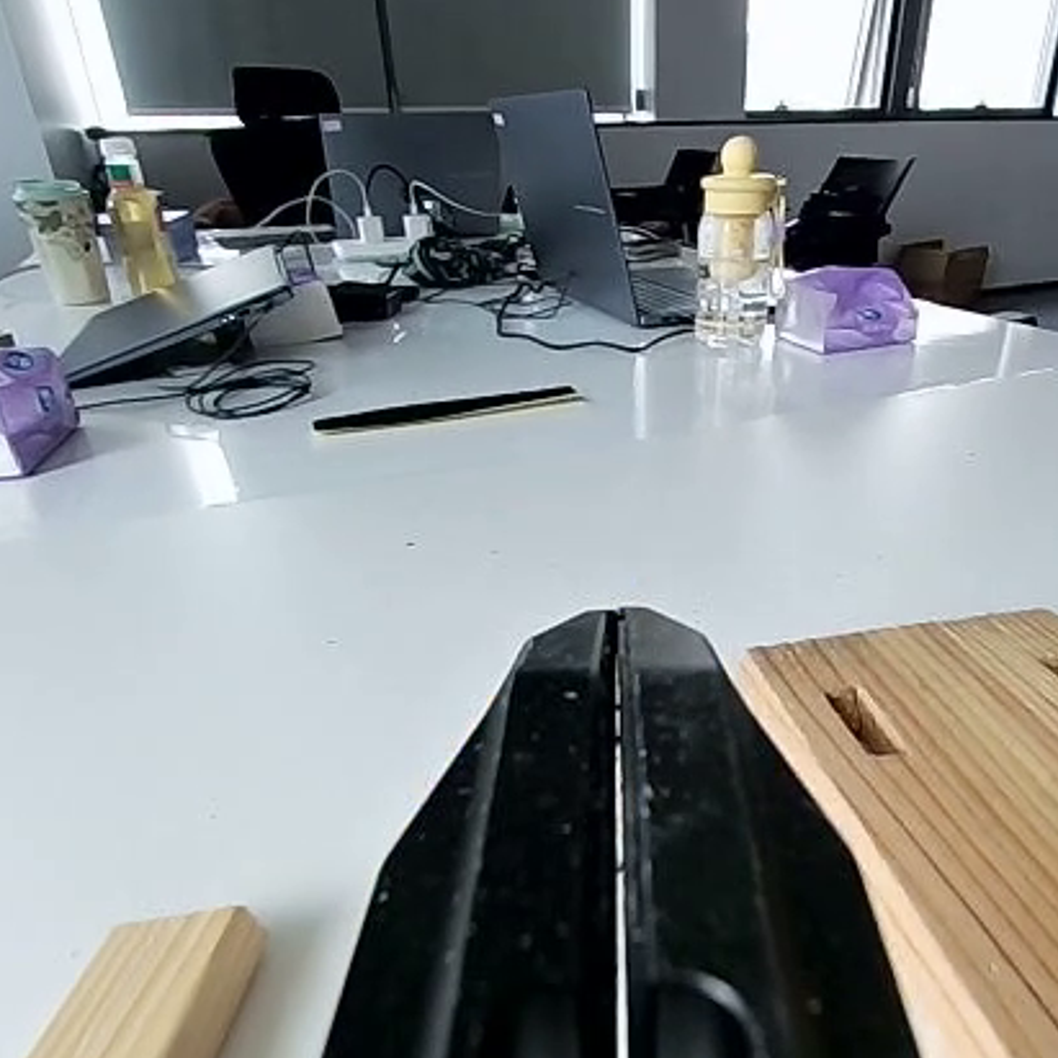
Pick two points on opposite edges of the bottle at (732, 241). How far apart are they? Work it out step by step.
Physical size: about 8.4 cm
Edges: (698, 240), (780, 244)
Apparent size = sqrt((780 - 698)^2 + (244 - 240)^2) = 82 px
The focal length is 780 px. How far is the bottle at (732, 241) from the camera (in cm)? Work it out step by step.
Distance = focal length * physical size / apparent size = 780 * 8.4 / 82 = 79.9 cm
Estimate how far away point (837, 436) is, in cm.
57.6
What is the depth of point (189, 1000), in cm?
18.6
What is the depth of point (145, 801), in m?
0.27
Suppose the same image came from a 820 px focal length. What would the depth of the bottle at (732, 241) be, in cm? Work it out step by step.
Distance = focal length * physical size / apparent size = 820 * 8.4 / 82 = 84.0 cm
